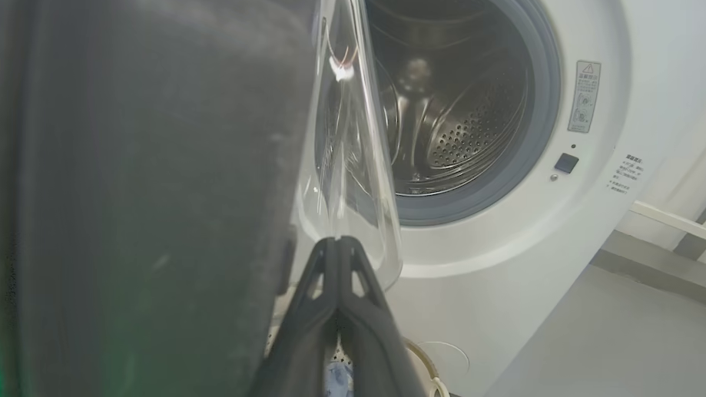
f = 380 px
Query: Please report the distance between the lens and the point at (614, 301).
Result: Its depth is about 112.3 cm.
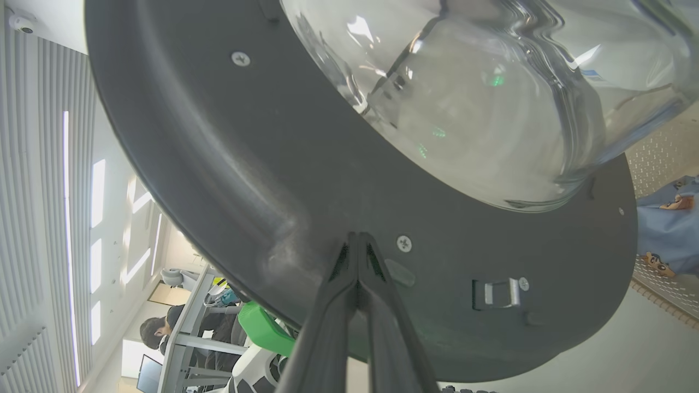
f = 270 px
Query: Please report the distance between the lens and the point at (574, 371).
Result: Its depth is about 41.1 cm.
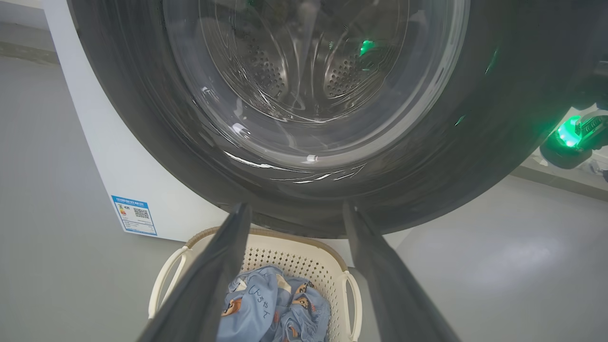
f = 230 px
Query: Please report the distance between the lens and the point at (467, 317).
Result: Its depth is about 53.6 cm.
